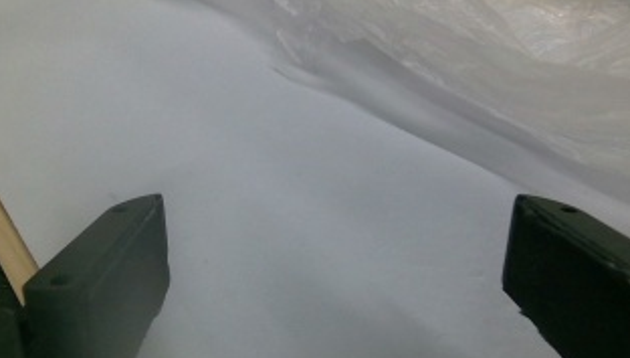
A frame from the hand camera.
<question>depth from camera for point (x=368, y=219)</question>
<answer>16.4 centimeters.</answer>
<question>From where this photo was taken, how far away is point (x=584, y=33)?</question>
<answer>21.5 centimeters.</answer>
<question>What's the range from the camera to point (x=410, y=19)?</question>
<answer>23.8 centimeters.</answer>
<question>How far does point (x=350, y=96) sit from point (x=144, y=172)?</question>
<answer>10.0 centimeters.</answer>
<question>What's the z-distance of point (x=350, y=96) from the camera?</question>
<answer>20.8 centimeters.</answer>
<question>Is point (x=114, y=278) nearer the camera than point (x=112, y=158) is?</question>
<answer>Yes.</answer>
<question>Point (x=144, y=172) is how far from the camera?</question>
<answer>18.8 centimeters.</answer>
